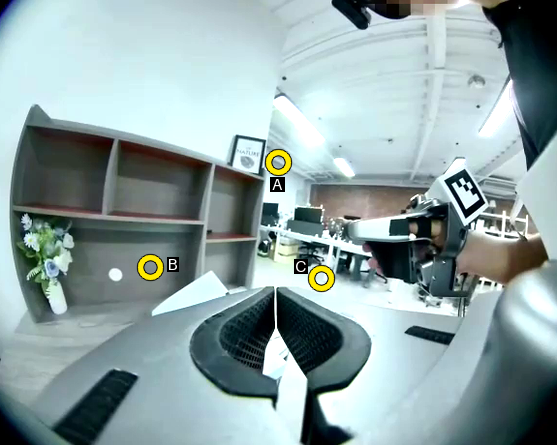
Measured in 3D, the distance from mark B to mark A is 4.3 m.
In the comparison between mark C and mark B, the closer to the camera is mark B.
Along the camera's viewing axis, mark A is 4.2 m out.
